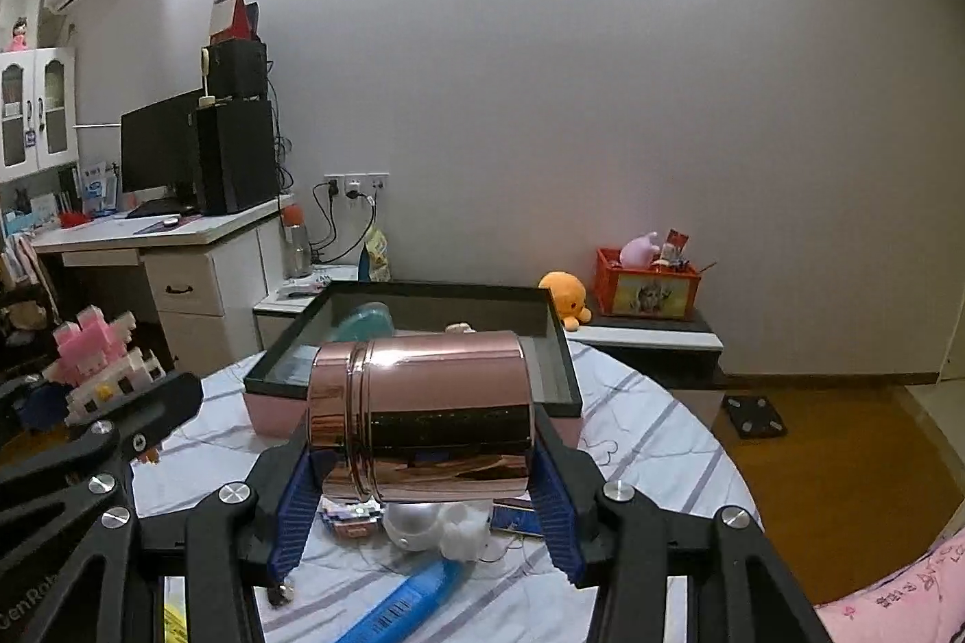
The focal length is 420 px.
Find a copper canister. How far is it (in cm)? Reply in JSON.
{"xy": [418, 416], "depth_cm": 8.9}
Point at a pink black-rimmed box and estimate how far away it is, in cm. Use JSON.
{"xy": [422, 308], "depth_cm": 52.6}
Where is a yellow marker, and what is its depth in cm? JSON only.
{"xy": [174, 620], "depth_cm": 16.3}
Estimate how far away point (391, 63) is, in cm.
125.5
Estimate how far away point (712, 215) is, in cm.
122.5
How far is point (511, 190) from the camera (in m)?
1.36
